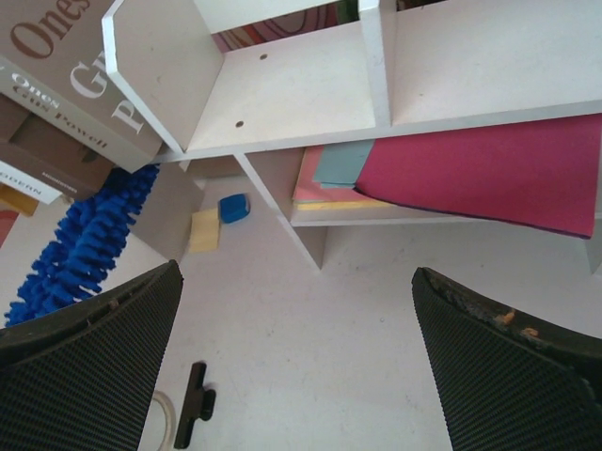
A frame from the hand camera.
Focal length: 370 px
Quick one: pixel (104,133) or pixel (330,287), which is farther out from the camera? pixel (330,287)
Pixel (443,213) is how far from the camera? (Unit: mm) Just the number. 358
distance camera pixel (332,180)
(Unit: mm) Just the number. 409
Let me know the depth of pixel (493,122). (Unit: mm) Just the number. 252
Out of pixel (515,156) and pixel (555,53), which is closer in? pixel (555,53)
